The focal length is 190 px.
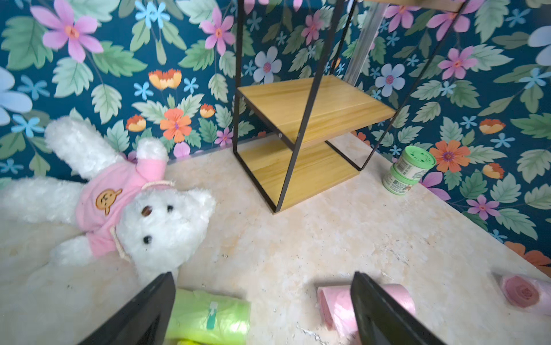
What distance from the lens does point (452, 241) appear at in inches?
17.11

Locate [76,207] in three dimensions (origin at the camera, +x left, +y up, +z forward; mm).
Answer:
(295, -48, 298)

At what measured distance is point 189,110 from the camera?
1.539 ft

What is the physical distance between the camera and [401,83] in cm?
59.0

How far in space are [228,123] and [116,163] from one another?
289mm

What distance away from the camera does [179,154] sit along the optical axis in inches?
20.49

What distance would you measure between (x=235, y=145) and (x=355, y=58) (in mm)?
511

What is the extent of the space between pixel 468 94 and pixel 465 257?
1.213ft

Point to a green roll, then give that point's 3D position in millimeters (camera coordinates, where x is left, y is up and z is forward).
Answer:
[209, 316], at (72, -169, 244)

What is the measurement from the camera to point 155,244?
26.4cm

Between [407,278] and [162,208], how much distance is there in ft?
1.46

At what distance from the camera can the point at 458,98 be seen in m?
0.50

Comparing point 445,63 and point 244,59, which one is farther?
point 445,63

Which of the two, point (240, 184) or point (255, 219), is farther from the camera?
point (240, 184)

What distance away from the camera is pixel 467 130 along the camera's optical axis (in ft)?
1.65

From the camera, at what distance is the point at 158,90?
40.9 cm

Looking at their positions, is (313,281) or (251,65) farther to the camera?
(251,65)

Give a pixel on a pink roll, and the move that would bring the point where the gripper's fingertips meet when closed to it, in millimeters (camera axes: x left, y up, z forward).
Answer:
[337, 308], offset (-100, -127, 177)

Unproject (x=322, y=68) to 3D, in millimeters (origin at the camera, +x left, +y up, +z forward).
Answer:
(-64, 114, 221)
